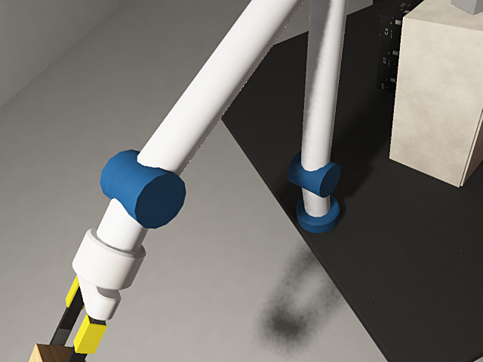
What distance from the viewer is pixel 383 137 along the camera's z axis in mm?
969

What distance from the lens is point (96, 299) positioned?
414mm

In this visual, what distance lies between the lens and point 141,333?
1.406 m

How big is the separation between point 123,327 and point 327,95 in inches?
47.87

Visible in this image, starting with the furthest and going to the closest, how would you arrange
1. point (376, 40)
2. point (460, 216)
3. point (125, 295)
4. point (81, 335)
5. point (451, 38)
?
point (125, 295), point (376, 40), point (460, 216), point (451, 38), point (81, 335)

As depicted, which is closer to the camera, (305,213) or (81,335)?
(81,335)

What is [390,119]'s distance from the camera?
1.009 metres

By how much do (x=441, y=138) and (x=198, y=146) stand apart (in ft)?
1.821

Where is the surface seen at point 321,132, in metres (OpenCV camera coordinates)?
(0.138, -0.084, 0.661)

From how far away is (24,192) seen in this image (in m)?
2.115

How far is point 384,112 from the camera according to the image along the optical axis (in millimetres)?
1032

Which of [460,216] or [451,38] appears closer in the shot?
[451,38]

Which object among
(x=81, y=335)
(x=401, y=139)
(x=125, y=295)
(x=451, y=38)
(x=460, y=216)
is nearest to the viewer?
(x=81, y=335)

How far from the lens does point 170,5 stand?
3.578 m

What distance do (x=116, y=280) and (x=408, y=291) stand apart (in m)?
0.519

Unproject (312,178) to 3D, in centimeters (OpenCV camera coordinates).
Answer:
(13.1, -0.5, 71.0)

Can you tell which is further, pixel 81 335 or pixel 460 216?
pixel 460 216

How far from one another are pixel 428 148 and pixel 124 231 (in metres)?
0.664

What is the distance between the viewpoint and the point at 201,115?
0.443 m

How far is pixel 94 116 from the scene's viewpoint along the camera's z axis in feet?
8.236

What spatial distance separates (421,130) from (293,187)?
0.992ft

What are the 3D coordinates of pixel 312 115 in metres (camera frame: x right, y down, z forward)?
(0.120, -0.111, 0.646)

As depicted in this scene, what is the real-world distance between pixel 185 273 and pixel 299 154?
0.969 meters
